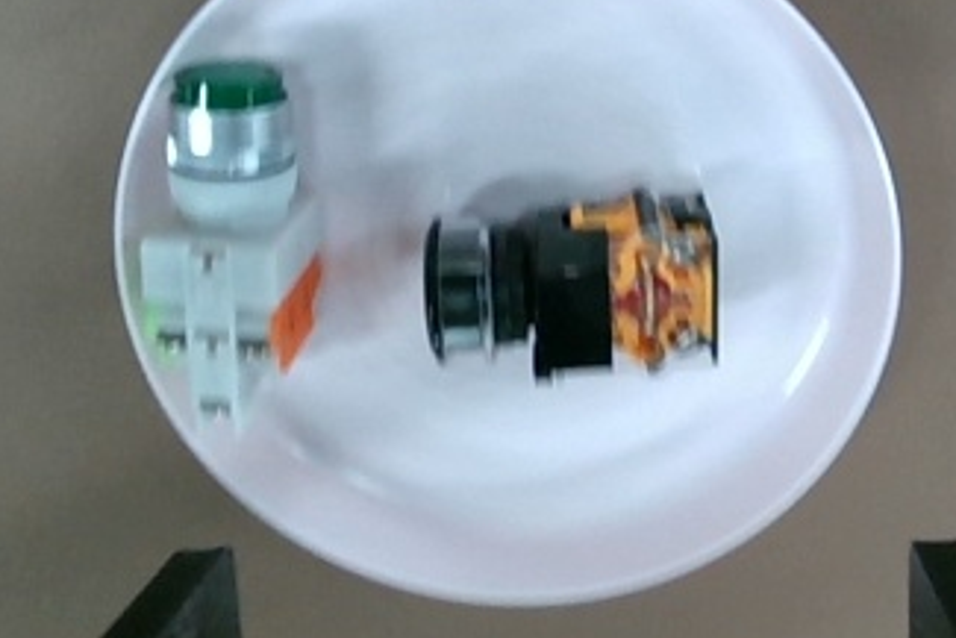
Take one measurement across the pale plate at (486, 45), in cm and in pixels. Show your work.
Real size ≈ 18.3 cm
Edges: (119, 245), (898, 245)
Size in the image = 898 − 119 = 779 px
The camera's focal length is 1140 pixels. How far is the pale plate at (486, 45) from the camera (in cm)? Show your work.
Distance = focal length × real size ÷ size in the image = 1140 × 18.3 ÷ 779 = 26.8 cm
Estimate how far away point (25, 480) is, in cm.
31.0
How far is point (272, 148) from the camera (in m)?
0.253
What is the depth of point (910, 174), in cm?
28.5
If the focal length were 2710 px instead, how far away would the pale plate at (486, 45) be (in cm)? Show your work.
Distance = focal length × real size ÷ size in the image = 2710 × 18.3 ÷ 779 = 63.7 cm
